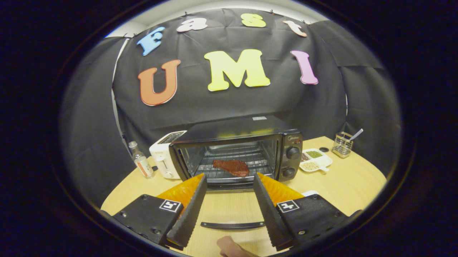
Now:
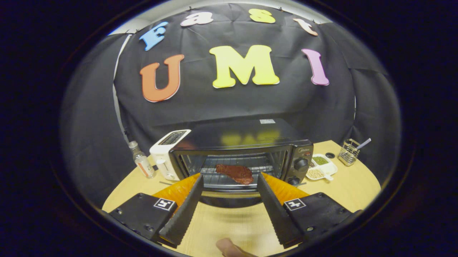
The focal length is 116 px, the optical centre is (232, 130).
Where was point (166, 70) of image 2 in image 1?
[163, 75]
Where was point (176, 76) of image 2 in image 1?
[173, 81]
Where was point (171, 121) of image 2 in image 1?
[168, 124]
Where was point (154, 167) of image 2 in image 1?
[153, 167]
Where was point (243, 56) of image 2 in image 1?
[235, 60]
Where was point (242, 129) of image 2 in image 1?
[236, 125]
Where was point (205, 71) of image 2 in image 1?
[200, 75]
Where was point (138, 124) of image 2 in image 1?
[136, 127]
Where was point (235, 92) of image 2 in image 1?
[229, 94]
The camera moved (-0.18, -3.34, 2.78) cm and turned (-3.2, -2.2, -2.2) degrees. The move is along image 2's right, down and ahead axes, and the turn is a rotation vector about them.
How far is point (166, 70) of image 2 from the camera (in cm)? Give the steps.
Same point in image 1: (163, 75)
Lens distortion: too large to triangulate
Estimated depth ~ 47.4 cm
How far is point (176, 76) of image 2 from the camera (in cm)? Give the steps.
Same point in image 1: (173, 81)
Lens distortion: too large to triangulate
Estimated depth ~ 49.2 cm
